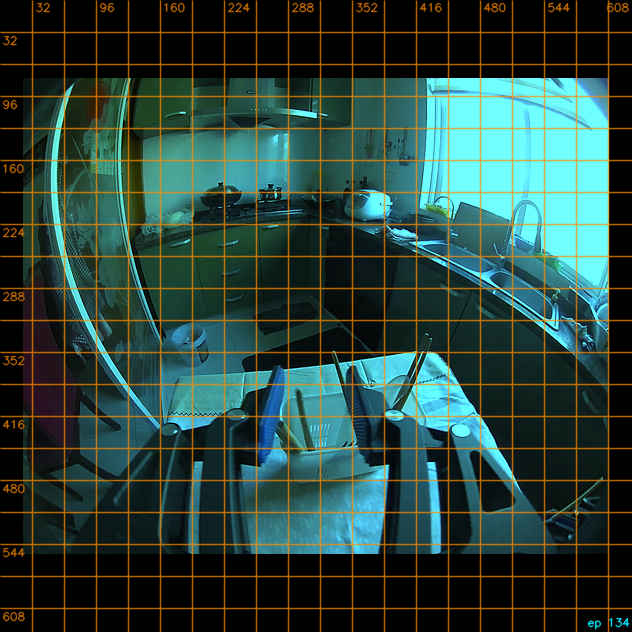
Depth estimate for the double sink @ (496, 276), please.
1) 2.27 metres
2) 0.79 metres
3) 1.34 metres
2)
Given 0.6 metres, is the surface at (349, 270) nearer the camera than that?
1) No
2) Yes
1)
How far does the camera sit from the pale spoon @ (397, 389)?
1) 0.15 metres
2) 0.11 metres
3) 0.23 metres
3)
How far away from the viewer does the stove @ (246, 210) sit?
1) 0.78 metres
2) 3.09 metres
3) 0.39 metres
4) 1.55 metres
4)
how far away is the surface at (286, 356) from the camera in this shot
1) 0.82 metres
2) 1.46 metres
2)
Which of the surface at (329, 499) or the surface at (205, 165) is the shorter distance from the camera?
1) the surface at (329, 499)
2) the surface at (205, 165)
1)
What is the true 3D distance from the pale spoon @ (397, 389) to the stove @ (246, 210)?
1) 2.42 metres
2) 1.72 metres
2)
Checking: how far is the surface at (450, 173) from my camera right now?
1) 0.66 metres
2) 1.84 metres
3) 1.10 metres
3)
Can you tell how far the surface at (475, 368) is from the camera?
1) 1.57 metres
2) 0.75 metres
2)
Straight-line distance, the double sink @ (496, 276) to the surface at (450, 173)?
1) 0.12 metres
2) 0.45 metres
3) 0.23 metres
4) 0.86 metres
4)
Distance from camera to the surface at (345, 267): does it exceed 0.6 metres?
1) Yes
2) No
1)
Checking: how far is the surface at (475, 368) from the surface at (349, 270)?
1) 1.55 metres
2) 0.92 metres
2)
